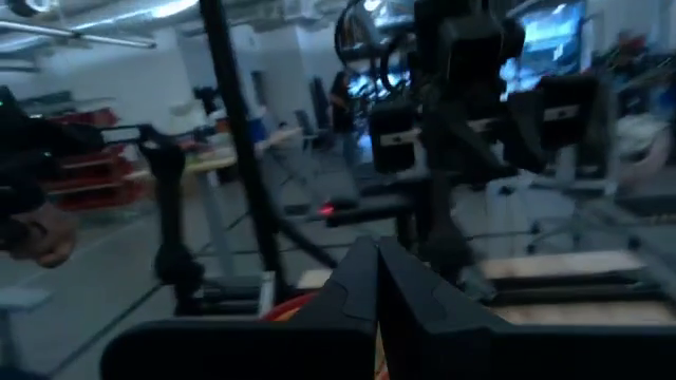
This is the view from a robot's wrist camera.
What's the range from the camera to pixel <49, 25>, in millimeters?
4066
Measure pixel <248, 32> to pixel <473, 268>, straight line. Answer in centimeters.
474.7
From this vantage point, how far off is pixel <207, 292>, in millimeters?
821
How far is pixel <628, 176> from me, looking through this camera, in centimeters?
190.1
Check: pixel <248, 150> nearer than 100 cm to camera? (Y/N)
Y.
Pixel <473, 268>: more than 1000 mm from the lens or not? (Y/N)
N.
